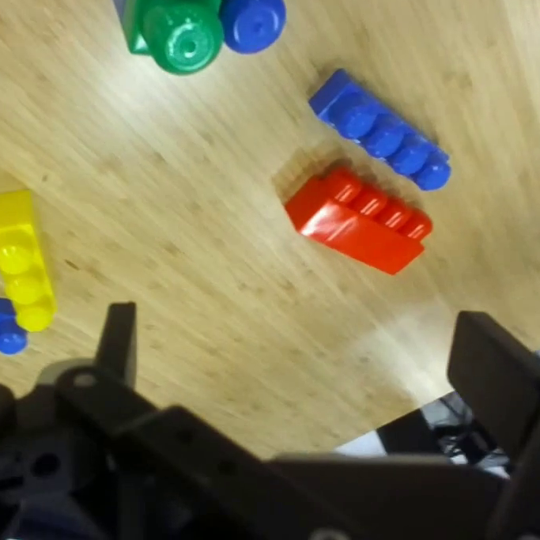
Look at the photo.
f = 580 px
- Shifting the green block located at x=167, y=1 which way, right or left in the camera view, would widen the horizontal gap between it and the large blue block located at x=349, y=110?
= left
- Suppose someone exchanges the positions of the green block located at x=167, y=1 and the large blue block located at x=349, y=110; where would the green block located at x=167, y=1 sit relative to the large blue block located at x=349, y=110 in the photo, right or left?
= right
